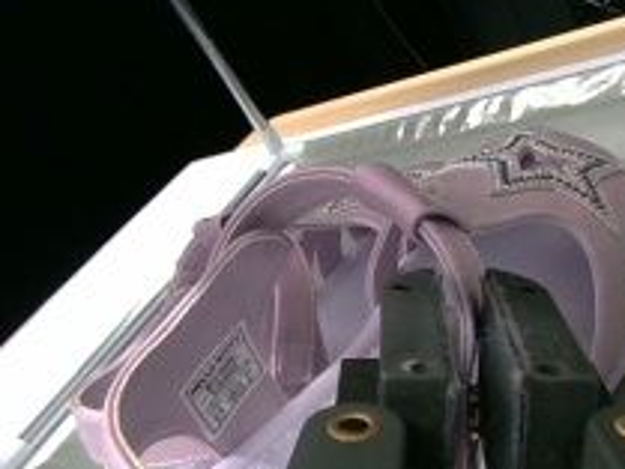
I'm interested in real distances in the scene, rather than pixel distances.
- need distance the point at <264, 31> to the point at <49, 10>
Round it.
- Around 0.48 m
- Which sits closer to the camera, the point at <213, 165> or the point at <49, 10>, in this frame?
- The point at <213, 165>
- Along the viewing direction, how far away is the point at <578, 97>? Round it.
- Around 0.29 m
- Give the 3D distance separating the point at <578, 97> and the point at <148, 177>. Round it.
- Around 0.98 m
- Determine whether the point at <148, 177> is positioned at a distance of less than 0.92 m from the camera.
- Nope
